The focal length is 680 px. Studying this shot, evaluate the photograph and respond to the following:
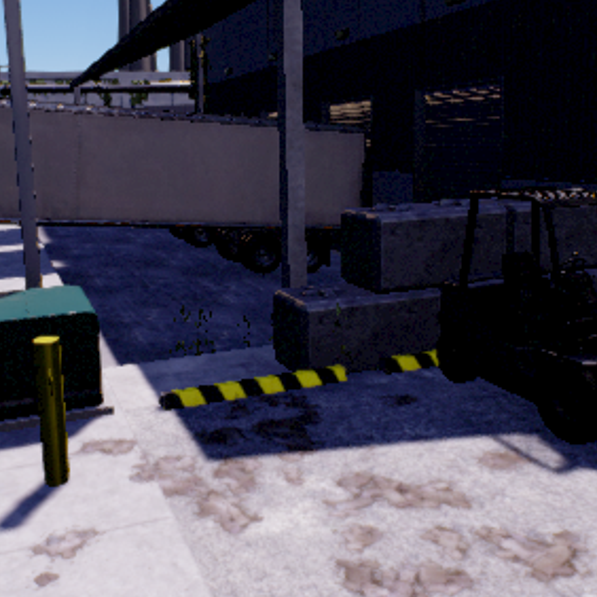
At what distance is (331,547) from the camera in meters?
4.97

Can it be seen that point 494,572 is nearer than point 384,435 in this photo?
Yes

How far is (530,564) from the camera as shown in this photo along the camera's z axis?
4.84 m

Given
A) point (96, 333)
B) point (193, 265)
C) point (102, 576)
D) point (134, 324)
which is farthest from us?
point (193, 265)

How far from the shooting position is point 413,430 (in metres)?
6.85

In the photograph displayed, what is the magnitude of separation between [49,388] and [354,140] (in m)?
14.2

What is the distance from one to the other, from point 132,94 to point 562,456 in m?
75.9

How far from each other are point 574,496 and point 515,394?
7.00 ft

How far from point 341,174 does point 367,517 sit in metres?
13.8

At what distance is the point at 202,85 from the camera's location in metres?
31.2

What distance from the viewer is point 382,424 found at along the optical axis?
699cm

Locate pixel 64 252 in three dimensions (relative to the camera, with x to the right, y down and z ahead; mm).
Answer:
(-7206, -1424, 20032)

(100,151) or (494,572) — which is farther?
(100,151)

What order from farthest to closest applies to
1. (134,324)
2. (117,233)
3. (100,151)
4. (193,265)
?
(117,233) → (193,265) → (100,151) → (134,324)

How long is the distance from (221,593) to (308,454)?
6.66ft

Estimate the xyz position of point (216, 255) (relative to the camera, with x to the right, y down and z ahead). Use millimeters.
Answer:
(-2630, -1413, 21001)

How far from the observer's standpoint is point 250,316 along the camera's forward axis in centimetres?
1332

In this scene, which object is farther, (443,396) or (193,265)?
(193,265)

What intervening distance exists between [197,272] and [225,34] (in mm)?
14266

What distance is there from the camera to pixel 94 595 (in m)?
4.17

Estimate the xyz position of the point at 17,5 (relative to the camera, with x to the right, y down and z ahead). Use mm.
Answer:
(-3164, -3302, 7083)

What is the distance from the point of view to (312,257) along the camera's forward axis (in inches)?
729

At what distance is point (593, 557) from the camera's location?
493cm
